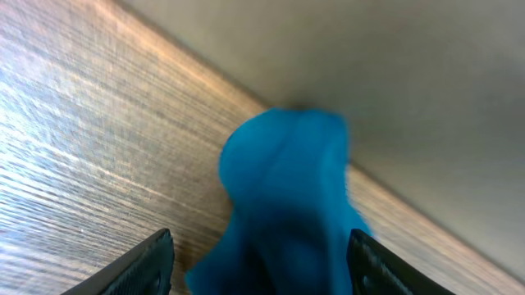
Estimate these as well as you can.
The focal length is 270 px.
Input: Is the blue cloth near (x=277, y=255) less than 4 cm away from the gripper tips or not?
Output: Yes
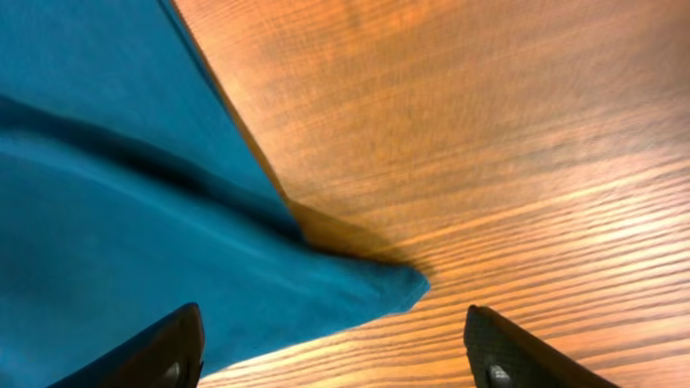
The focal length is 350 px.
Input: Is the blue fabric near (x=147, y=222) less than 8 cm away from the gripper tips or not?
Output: No
